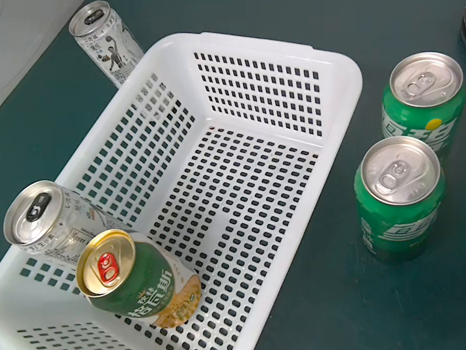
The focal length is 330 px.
If you measured the gold-topped can near x=135, y=282 with a tape, what would you get along its longest side in inches? -> approximately 4.8 inches
distance from the green can near x=400, y=180 to the basket near x=204, y=155 in inches? -> approximately 11.1 inches
How far back from the lens is the basket near x=204, y=155 in inches? -> approximately 17.8 inches
Hey, which is nearer the camera, the gold-topped can near x=135, y=282 or the silver-white printed can near x=96, y=26? -> the gold-topped can
